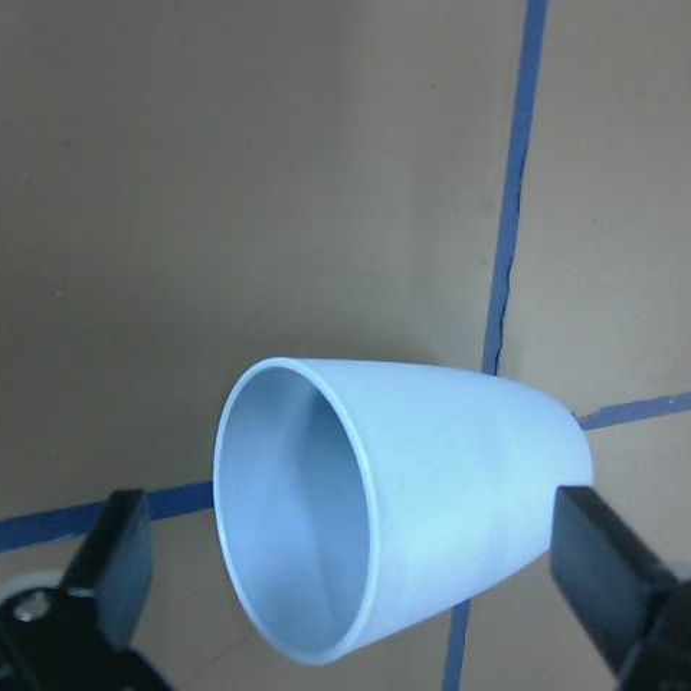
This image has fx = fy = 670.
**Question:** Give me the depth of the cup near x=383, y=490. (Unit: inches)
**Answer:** Around 6.0 inches.

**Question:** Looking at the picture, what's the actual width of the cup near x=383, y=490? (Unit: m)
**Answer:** About 0.071 metres across.

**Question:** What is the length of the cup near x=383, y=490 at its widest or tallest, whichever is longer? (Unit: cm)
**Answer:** Best guess, 11.3 centimetres.

